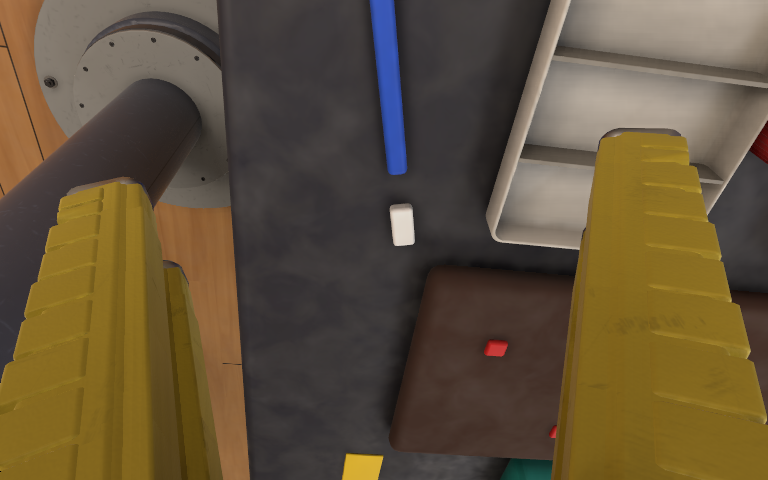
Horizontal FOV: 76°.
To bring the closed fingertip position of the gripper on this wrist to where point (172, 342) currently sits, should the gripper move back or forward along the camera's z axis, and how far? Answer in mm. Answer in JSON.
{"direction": "back", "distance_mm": 22}

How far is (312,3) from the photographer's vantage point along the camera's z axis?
0.939 ft

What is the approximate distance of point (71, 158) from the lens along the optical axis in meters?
0.64

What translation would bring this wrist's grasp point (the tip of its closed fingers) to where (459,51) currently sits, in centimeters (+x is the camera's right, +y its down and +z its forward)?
(5.0, -11.0, 15.7)

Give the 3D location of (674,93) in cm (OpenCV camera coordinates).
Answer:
(18.9, -9.6, 32.0)

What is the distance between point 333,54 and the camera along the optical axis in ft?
1.00

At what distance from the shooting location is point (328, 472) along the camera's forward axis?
60.7cm

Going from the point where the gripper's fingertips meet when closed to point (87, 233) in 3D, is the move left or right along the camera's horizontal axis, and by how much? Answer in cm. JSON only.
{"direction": "left", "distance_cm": 6.5}

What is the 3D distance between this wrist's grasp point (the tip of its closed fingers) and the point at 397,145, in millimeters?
194

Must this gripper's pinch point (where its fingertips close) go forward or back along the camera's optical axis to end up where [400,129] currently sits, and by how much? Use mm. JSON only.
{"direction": "forward", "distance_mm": 179}

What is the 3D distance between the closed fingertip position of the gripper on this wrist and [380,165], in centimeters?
20.9

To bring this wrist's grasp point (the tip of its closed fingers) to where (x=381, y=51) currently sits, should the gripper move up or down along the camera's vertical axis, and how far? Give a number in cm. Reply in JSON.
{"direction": "up", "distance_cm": 10.6}

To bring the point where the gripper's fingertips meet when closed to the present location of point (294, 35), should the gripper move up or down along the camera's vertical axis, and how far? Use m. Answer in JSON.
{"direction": "up", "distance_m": 0.117}

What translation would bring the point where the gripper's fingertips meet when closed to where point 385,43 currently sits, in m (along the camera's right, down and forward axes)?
(0.004, -0.110, 0.145)

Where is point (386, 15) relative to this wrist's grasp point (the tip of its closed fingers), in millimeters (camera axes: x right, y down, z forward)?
(4, -122, 136)

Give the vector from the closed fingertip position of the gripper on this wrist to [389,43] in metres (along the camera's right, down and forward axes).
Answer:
(0.006, -0.110, 0.145)

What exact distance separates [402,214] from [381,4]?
0.473 feet

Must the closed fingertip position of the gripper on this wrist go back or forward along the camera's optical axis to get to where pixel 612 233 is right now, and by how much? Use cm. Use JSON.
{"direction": "back", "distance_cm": 5.1}
